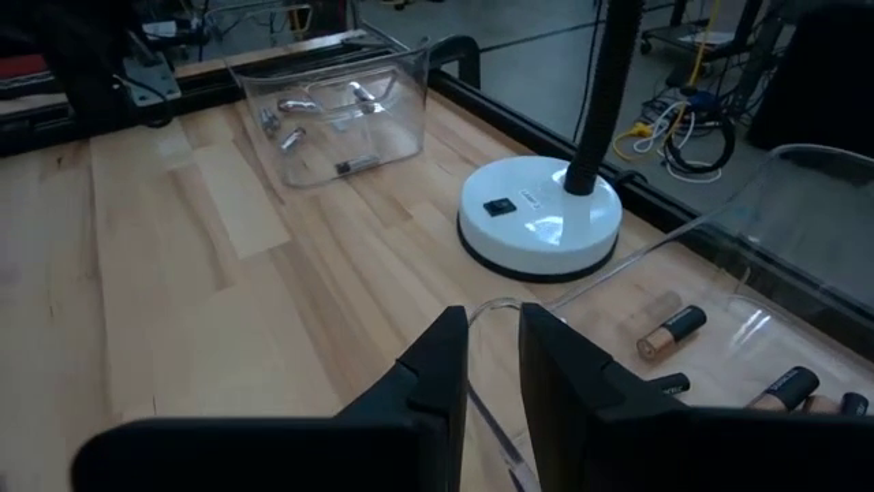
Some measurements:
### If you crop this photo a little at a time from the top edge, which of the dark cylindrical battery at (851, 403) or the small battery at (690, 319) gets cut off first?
the small battery

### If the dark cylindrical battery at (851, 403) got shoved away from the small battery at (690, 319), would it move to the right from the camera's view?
yes

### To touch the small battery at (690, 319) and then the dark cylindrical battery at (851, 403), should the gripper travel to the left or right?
right

